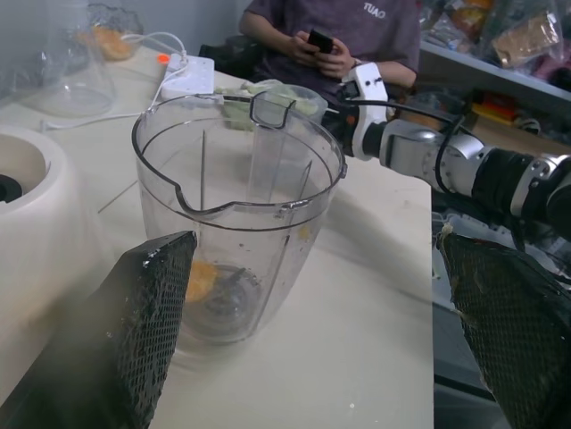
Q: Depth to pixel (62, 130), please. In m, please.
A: 0.489 m
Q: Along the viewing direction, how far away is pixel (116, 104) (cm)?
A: 56.8 cm
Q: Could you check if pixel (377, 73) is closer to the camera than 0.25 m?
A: no
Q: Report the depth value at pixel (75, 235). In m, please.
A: 0.224 m
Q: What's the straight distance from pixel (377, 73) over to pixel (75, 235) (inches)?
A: 15.3 in
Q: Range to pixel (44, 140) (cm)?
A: 24.2 cm
